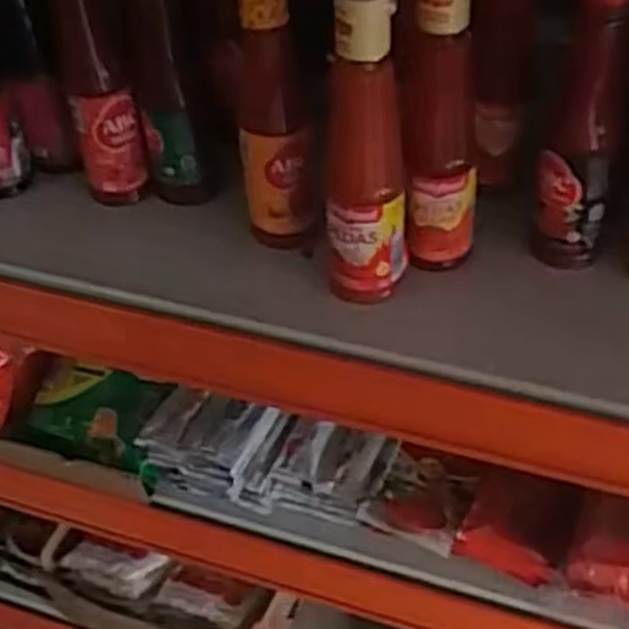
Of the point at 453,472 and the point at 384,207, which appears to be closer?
the point at 384,207

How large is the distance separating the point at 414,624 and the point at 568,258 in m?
0.271

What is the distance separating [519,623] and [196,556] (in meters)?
0.228

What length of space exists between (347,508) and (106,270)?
22.9 cm

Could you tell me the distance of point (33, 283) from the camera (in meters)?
0.547

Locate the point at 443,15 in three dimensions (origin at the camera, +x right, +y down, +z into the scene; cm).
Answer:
(5.8, -13.4, 43.8)

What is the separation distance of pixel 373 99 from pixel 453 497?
274mm

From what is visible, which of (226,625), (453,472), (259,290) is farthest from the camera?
(226,625)

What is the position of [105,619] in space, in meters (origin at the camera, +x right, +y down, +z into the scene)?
(-0.193, 0.282, 0.878)

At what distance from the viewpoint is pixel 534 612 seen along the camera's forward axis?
600 mm

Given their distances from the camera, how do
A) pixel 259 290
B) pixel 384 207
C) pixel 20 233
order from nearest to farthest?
pixel 384 207
pixel 259 290
pixel 20 233

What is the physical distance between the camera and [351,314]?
0.510 m

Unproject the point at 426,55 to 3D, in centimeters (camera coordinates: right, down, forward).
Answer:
(5.4, -12.3, 46.7)

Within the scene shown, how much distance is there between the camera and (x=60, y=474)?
0.689 metres

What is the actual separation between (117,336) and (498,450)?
0.700ft

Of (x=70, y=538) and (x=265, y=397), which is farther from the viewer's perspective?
(x=70, y=538)

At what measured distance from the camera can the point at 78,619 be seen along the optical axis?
0.895 metres

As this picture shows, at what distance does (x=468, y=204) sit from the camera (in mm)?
507

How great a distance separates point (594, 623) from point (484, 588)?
0.072 metres

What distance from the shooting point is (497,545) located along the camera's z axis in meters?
0.610

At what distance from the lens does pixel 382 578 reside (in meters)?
0.632

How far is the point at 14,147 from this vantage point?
0.593 m

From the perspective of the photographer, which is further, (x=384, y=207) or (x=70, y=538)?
(x=70, y=538)
